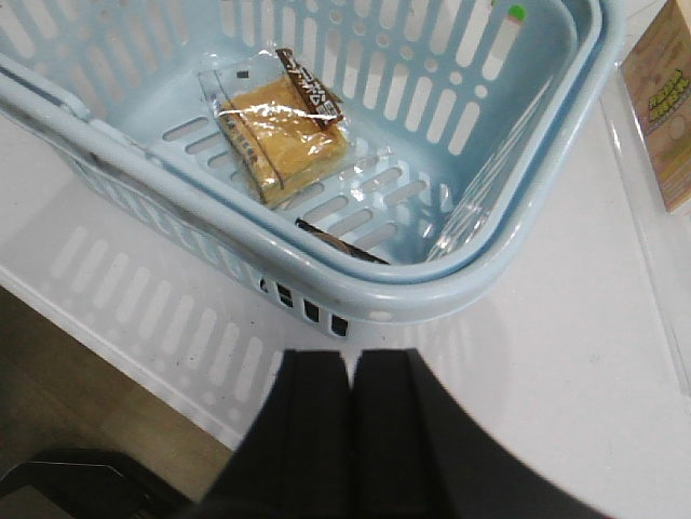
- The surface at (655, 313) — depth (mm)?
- 395mm
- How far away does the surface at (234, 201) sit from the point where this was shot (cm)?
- 19.8cm
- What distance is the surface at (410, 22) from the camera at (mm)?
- 342mm
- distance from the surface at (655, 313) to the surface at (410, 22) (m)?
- 0.273m
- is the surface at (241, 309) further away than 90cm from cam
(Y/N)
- N
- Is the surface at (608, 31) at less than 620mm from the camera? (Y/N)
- Y
